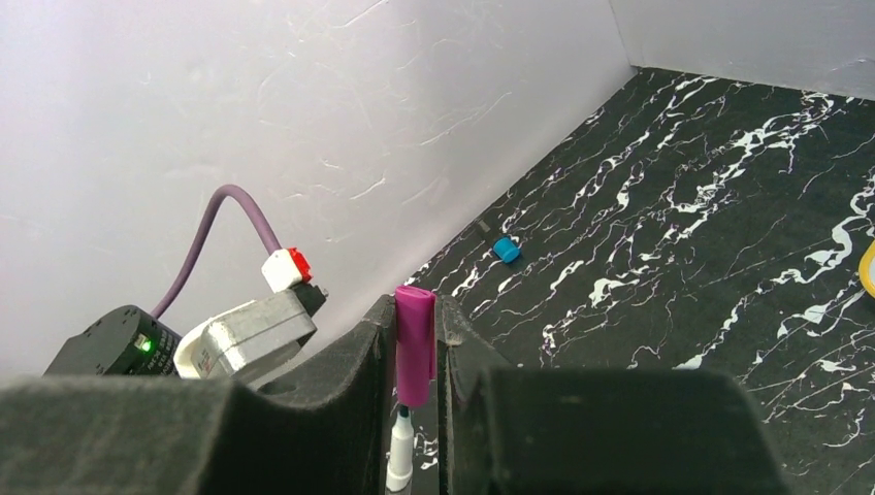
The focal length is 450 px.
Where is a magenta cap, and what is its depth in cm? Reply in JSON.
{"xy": [414, 299], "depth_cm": 13.9}
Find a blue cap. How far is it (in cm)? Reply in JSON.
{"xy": [506, 248], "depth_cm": 61.1}
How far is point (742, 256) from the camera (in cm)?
44.7
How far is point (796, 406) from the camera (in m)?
0.349
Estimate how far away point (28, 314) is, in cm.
54.2
